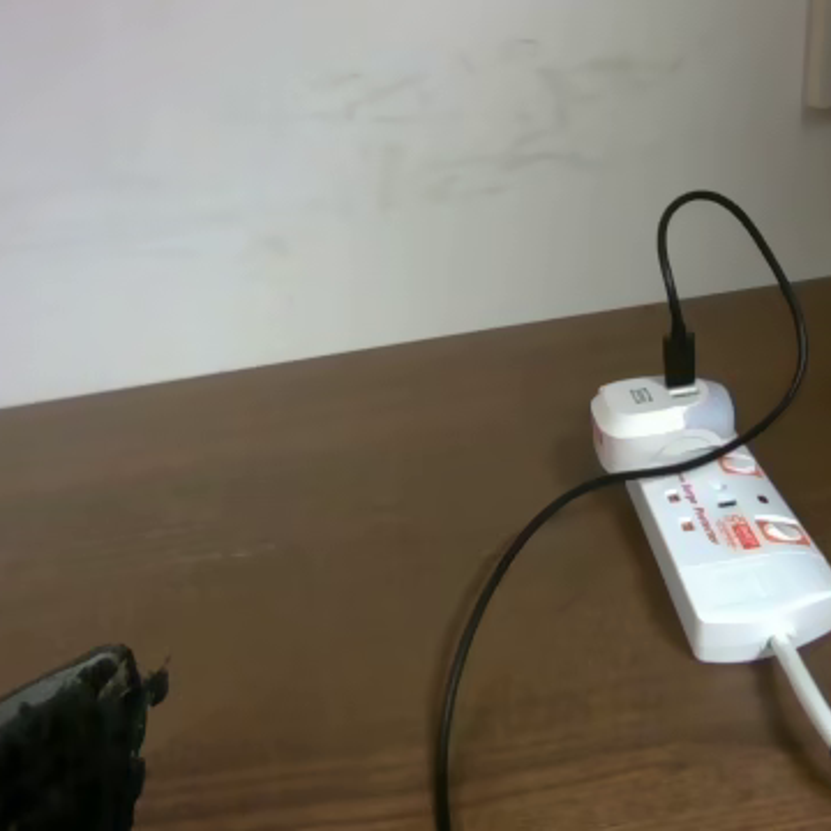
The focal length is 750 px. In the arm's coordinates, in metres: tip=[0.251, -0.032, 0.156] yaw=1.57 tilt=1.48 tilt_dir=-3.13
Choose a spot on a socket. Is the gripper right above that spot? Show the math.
Socket: pixel (735, 543)
Spot straight below the gripper: below the image
Error right in the image ~ 0.080 m
Error up in the image ~ 0.192 m
Image right, in the arm's axes = (cos(yaw), sin(yaw)) = (cos(1.57), sin(1.57)) = (0.001, 1.000)
Image up, in the arm's axes = (-sin(yaw), cos(yaw)) = (-1.000, 0.001)
Move = error right * image right + error up * image up = 0.080 * (0.001, 1.000) + 0.192 * (-1.000, 0.001) = (-0.192, 0.080) m
Goal = tip + move = (0.251, -0.032) + (-0.192, 0.080) = (0.059, 0.048) m
Distance to move = sqrt((-0.192)**2 + 0.080**2) = 0.208 m
Lined up (within 0.02 m)? 0.208 >= 0.02, so no
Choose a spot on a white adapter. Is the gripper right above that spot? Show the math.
White adapter: pixel (642, 416)
Spot straight below the gripper: below the image
Error right in the image ~ 0.050 m
Error up in the image ~ 0.256 m
Image right, in the arm's axes = (cos(yaw), sin(yaw)) = (cos(1.57), sin(1.57)) = (0.001, 1.000)
Image up, in the arm's axes = (-sin(yaw), cos(yaw)) = (-1.000, 0.001)
Move = error right * image right + error up * image up = 0.050 * (0.001, 1.000) + 0.256 * (-1.000, 0.001) = (-0.256, 0.050) m
Goal = tip + move = (0.251, -0.032) + (-0.256, 0.050) = (-0.005, 0.018) m
Distance to move = sqrt((-0.256)**2 + 0.050**2) = 0.261 m
Lined up (within 0.02 m)? 0.261 >= 0.02, so no
